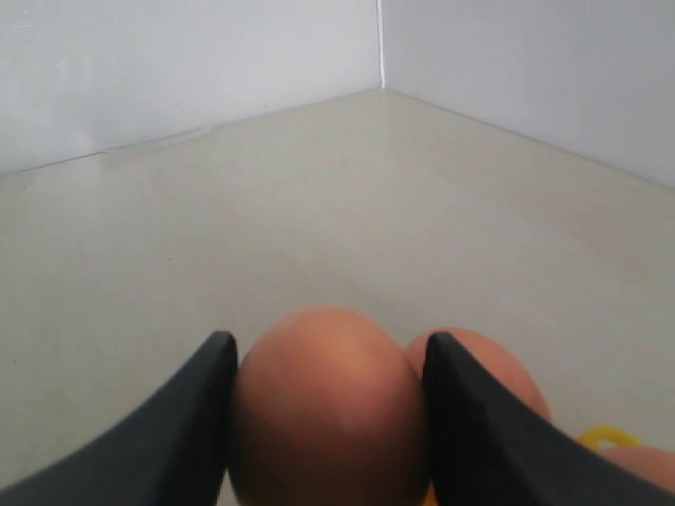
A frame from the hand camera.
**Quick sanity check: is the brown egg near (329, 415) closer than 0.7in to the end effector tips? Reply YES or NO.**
NO

